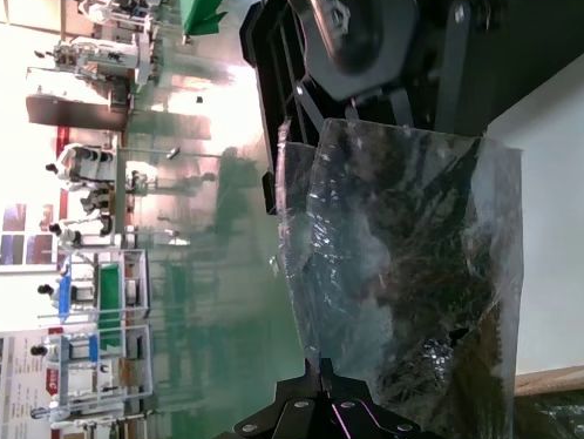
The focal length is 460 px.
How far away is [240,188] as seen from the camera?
3519mm

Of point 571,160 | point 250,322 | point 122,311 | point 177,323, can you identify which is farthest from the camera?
point 122,311

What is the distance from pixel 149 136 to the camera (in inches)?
249.03

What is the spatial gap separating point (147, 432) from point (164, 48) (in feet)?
15.37

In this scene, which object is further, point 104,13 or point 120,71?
point 120,71

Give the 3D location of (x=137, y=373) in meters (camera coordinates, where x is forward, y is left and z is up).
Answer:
(5.938, 1.962, -1.962)

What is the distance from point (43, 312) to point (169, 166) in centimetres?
271.1

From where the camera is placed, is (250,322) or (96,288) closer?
(250,322)

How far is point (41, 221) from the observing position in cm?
647.1

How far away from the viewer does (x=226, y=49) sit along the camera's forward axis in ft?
12.36

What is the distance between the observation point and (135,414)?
5.67 meters

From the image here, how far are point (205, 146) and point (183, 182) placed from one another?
2.641ft

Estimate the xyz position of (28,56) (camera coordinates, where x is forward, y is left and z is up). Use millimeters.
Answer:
(6638, 3828, 2363)

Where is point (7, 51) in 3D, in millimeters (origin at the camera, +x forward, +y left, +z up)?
(6525, 4067, 2408)

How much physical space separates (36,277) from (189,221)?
9.614 ft

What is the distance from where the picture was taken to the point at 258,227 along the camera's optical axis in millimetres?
3219

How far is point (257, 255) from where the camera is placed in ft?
10.60

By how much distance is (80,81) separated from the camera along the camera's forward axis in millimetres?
6388

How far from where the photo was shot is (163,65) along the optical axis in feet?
18.41

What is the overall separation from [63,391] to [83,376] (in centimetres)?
26.7

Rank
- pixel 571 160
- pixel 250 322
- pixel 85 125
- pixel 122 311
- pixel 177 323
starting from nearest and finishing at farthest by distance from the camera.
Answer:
1. pixel 571 160
2. pixel 250 322
3. pixel 177 323
4. pixel 122 311
5. pixel 85 125

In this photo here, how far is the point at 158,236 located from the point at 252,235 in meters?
3.05

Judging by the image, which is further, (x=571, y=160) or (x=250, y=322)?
(x=250, y=322)
